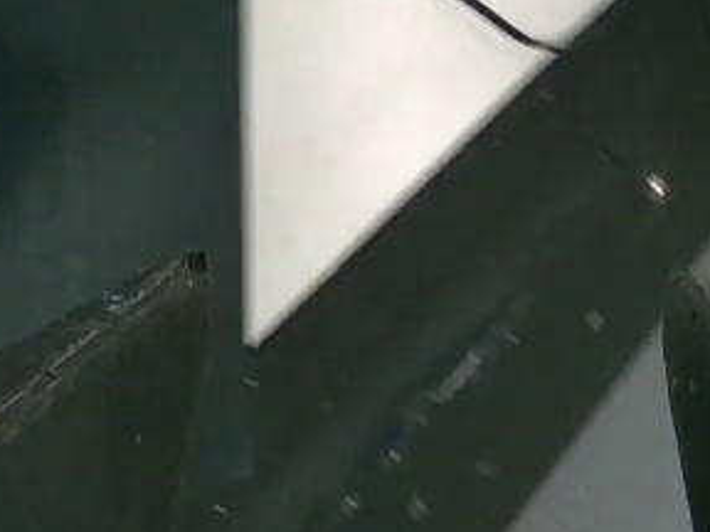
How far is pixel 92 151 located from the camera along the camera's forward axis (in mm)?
229

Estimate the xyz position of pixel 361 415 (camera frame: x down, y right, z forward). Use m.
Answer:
(0.044, 0.003, 0.329)

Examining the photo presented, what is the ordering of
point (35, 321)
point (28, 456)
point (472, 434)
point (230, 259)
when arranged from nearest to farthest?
point (28, 456), point (35, 321), point (230, 259), point (472, 434)

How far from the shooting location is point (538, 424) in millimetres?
388

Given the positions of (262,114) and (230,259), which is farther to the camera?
(262,114)

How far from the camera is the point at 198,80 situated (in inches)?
9.51

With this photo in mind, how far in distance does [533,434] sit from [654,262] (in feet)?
0.295

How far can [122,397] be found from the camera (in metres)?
0.120

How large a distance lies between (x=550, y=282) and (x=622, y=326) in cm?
5.2

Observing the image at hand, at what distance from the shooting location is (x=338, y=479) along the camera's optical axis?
0.328 meters

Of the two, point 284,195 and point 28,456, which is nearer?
point 28,456

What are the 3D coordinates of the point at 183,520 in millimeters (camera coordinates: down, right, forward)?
(66, -44, 294)

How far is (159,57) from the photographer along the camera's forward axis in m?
0.234

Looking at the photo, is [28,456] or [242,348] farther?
[242,348]

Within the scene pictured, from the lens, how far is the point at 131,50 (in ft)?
0.753

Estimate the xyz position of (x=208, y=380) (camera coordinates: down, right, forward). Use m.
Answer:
(0.027, -0.034, 0.265)

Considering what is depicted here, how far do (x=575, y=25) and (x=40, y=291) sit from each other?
215mm

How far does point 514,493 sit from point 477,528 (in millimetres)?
20

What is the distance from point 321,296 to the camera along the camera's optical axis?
1.021ft

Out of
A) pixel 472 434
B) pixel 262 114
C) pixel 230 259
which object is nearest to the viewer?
pixel 230 259

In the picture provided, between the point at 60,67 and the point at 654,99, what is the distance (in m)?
0.254

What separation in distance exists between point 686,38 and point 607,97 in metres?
0.056

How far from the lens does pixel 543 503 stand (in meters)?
0.399
